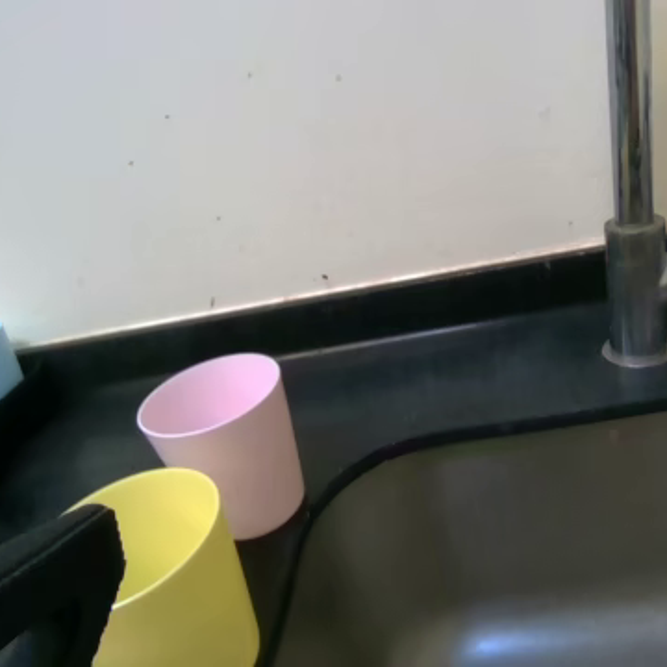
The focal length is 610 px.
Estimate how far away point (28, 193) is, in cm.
48.9
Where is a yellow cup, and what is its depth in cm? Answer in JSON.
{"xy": [180, 621], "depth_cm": 20.7}
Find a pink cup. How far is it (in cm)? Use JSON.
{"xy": [228, 438], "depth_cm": 29.7}
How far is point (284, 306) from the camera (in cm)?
51.1
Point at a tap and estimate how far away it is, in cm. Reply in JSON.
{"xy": [653, 276], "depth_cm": 38.2}
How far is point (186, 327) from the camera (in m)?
0.522
